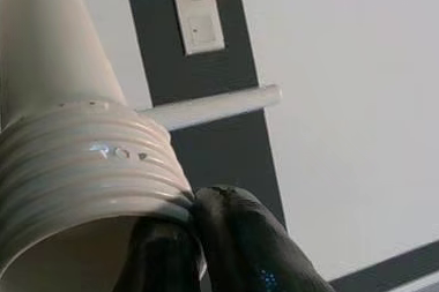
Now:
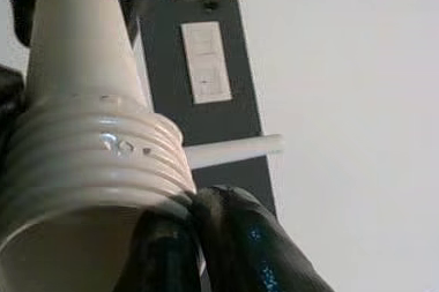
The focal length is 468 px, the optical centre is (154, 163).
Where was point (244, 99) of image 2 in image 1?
[238, 47]
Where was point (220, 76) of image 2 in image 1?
[212, 23]
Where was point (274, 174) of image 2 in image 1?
[272, 129]
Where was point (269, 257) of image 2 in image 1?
on the gripper
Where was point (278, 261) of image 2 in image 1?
on the gripper
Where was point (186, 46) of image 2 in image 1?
out of view
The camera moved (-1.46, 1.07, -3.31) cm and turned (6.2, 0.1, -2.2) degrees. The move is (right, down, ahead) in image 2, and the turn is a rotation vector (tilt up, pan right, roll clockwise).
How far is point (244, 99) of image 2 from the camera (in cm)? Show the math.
Same point in image 1: (238, 47)
Lens distortion: small
Without the rotation = (238, 47) rotated by (-6.2, -0.1, 2.2) degrees = (239, 103)
Parallax in x = 239 - 244 = -5 px, too small to triangulate
Depth by eye: about 88.5 cm
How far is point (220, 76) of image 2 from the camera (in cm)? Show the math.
Same point in image 1: (212, 23)
Lens distortion: small
Without the rotation = (212, 23) rotated by (-6.2, -0.1, 2.2) degrees = (214, 79)
Parallax in x = 214 - 220 = -6 px, too small to triangulate
Depth by eye: about 87.5 cm
